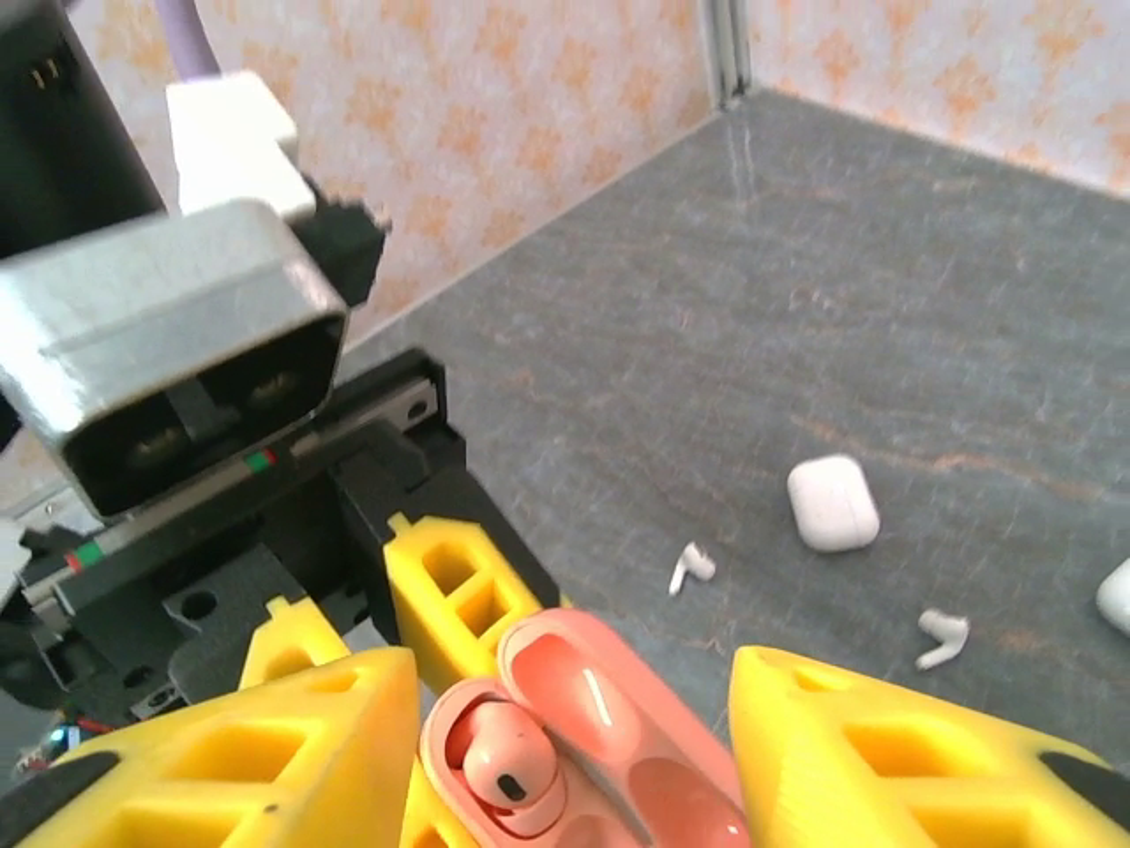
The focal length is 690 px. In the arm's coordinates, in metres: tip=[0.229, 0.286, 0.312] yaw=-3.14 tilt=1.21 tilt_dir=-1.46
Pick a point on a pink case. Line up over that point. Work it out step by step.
Pink case: at (610, 714)
Where the gripper would land: (627, 750)
Gap right in the picture: about -0.002 m
Gap up in the picture: about 0.006 m
Picture right, in the arm's axes = (cos(yaw), sin(yaw)) = (cos(-3.14), sin(-3.14)) = (-1.000, -0.002)
Picture up, in the arm's axes = (-sin(yaw), cos(yaw)) = (0.002, -1.000)
Move = gap right * picture right + gap up * picture up = -0.002 * (-1.000, -0.002) + 0.006 * (0.002, -1.000) = (0.002, -0.006) m
Goal = tip + move = (0.229, 0.286) + (0.002, -0.006) = (0.231, 0.280) m
Length of the move = sqrt(0.002^2 + (-0.006)^2) = 0.006 m
Lined up before moving (within 0.02 m)? 0.006 < 0.02, so yes
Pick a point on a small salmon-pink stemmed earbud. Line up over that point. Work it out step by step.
Small salmon-pink stemmed earbud: at (504, 751)
Where the gripper would land: (627, 750)
Gap right in the picture: about -0.020 m
Gap up in the picture: about 0.000 m
Picture right, in the arm's axes = (cos(yaw), sin(yaw)) = (cos(-3.14), sin(-3.14)) = (-1.000, -0.002)
Picture up, in the arm's axes = (-sin(yaw), cos(yaw)) = (0.002, -1.000)
Move = gap right * picture right + gap up * picture up = -0.020 * (-1.000, -0.002) + 0.000 * (0.002, -1.000) = (0.020, 0.000) m
Goal = tip + move = (0.229, 0.286) + (0.020, 0.000) = (0.249, 0.286) m
Length of the move = sqrt(0.020^2 + 0.000^2) = 0.02000 m
Lined up before moving (within 0.02 m)? 0.02000 >= 0.02, so no
